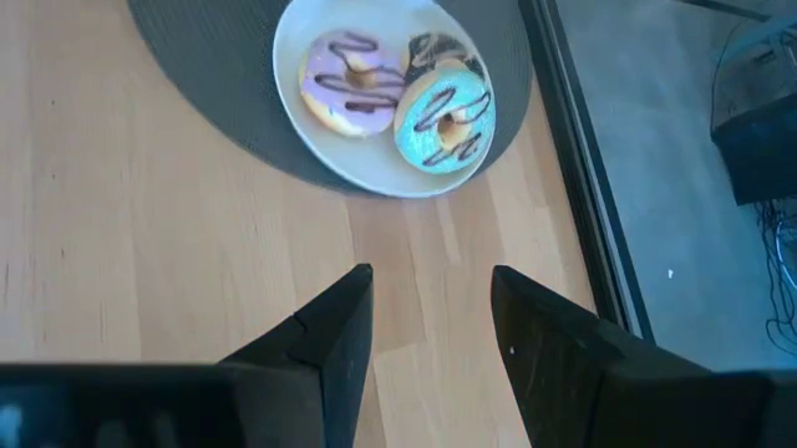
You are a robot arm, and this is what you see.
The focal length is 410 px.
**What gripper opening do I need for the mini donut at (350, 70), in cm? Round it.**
7 cm

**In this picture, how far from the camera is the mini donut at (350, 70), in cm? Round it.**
30 cm

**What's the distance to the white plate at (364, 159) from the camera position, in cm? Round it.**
31 cm

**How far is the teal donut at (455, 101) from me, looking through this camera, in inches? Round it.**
12 in

